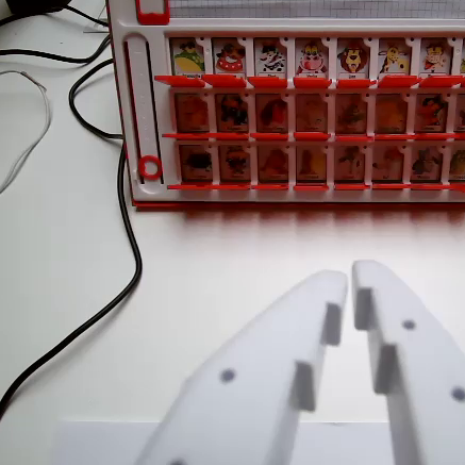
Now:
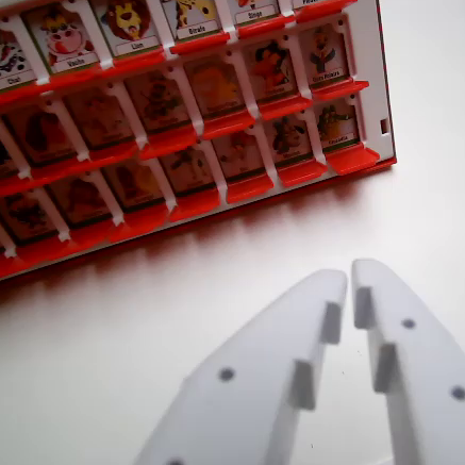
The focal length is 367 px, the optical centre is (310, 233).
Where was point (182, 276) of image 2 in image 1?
[318, 237]
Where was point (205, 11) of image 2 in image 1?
[402, 66]
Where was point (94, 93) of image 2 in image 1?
[314, 97]
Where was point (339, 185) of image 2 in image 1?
[453, 211]
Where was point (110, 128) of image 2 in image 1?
[312, 122]
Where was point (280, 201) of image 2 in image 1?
[404, 209]
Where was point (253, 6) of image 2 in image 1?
[433, 71]
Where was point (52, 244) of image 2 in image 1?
[241, 187]
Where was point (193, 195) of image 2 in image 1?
[344, 184]
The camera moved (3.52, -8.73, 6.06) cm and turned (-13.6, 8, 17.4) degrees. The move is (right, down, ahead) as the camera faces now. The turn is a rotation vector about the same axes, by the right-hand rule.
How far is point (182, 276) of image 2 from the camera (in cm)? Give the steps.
Match in image 1: (318, 237)
Lens distortion: small
Without the rotation = (318, 237) rotated by (13.6, -8, -17.4) degrees = (254, 155)
Shift in y = 155 - 276 = -121 px
Pixels from centre = 155 - 233 = -78 px
Depth = (focal length * move down - pixels from centre * move ahead) / shift = (367 * (-8.73) - (-78) * 6.06) / (-121) = (-3203.91 - (-472.68)) / (-121) = -2731.23 / (-121) = 22.6 cm
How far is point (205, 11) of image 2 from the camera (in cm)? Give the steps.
Match in image 1: (402, 66)
Lens distortion: small
Without the rotation = (402, 66) rotated by (13.6, -8, -17.4) degrees = (284, -65)
Shift in x = 284 - 205 = 79 px
Pixels from centre = 284 - 310 = -26 px
Depth = (focal length * move right - pixels from centre * move ahead) / shift = (367 * 3.52 - (-26) * 6.06) / 79 = (1291.84 - (-157.56)) / 79 = 1449.4 / 79 = 18.3 cm
